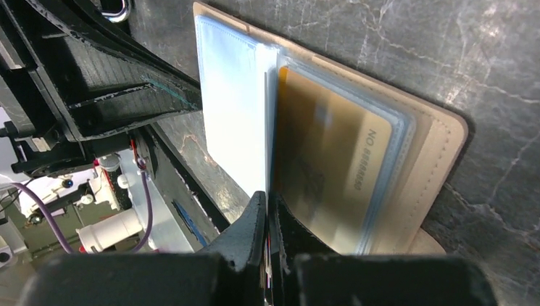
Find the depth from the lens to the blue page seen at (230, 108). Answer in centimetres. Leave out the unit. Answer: 17.8
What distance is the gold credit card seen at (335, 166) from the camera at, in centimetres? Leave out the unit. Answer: 12.3
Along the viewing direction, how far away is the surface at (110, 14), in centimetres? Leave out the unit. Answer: 29.8
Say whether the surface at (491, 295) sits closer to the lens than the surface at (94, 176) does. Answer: yes
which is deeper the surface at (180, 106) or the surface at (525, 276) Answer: surface at (180, 106)
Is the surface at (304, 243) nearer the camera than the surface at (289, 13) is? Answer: yes
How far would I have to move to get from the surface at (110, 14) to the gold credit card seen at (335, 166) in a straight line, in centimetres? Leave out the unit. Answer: 28.3
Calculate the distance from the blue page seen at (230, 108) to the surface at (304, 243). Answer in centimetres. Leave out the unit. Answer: 11.2
